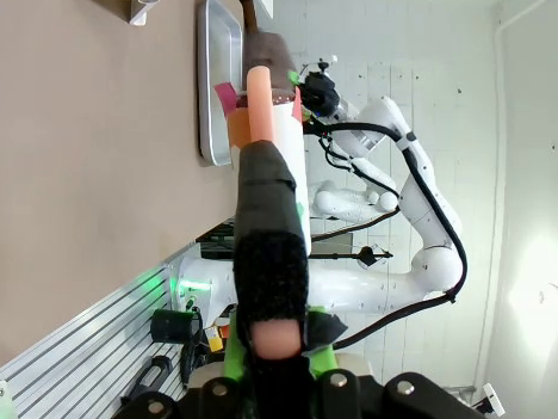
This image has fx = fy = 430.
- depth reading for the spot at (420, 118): 3.76 m
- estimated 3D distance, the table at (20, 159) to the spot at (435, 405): 0.38 m
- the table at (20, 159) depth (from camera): 0.34 m
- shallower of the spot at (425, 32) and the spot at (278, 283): The spot at (278, 283)
